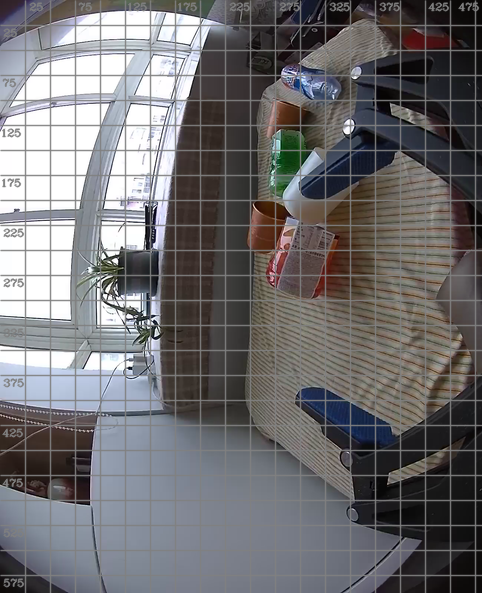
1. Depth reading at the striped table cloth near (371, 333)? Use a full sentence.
The z-distance from the camera to the striped table cloth near (371, 333) is 24.4 cm.
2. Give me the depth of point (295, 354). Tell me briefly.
From the lens, point (295, 354) is about 37.6 cm away.
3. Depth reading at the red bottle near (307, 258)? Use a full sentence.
The camera is separated from the red bottle near (307, 258) by 26.9 cm.
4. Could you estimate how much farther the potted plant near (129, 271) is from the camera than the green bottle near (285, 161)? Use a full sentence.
Relative to the camera, the potted plant near (129, 271) is deeper than the green bottle near (285, 161) by 27.4 cm.
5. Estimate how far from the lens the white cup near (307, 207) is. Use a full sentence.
The white cup near (307, 207) has a depth from the camera of 27.6 cm.
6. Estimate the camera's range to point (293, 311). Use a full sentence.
In this image, the depth of point (293, 311) is roughly 38.8 cm.
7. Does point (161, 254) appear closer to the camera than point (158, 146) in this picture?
yes
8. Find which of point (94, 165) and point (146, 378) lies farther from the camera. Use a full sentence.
Depth comparison of point (94, 165) and point (146, 378): the farther is point (94, 165).
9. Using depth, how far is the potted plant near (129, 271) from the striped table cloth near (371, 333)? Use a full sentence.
The real-world distance between the potted plant near (129, 271) and the striped table cloth near (371, 333) is approximately 58.8 cm.
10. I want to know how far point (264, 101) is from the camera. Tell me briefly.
Point (264, 101) sits 43.5 cm from the camera.
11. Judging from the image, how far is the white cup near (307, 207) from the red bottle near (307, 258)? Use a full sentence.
The actual distance between the white cup near (307, 207) and the red bottle near (307, 258) is close to 7.2 cm.
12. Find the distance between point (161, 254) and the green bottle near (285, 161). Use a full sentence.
From point (161, 254) to the green bottle near (285, 161) it is 37.4 cm.
